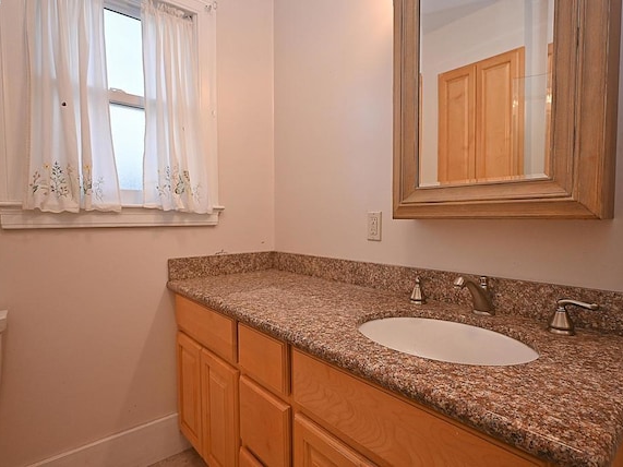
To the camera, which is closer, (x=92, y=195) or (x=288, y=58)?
(x=92, y=195)

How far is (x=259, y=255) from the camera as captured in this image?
1.93 m

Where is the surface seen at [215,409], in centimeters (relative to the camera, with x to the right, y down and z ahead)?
(-37, 68, 131)

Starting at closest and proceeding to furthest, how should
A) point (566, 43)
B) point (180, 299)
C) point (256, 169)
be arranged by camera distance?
point (566, 43) < point (180, 299) < point (256, 169)

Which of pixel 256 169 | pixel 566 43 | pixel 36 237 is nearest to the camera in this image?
pixel 566 43

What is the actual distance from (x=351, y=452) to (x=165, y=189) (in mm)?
1319

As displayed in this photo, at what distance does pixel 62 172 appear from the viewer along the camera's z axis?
1344mm

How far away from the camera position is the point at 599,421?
0.47 m

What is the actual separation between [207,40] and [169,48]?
22cm

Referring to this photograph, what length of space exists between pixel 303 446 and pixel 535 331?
68 centimetres

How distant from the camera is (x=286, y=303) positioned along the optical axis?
1.17 m

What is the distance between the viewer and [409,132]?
1.16 meters

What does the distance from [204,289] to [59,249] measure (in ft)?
1.96

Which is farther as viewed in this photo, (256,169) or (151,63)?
(256,169)

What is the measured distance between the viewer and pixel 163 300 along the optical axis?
165cm

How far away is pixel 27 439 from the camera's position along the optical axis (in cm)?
136

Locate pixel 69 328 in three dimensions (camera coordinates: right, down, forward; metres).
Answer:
(-1.01, 0.40, 1.43)

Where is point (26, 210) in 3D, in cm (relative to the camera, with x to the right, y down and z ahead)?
(-108, -9, 130)

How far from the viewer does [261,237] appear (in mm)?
1953

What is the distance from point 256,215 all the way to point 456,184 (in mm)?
1169

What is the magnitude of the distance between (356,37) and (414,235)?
0.91m

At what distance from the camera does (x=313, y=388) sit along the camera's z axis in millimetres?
858

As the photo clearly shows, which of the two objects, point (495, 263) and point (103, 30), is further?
point (103, 30)
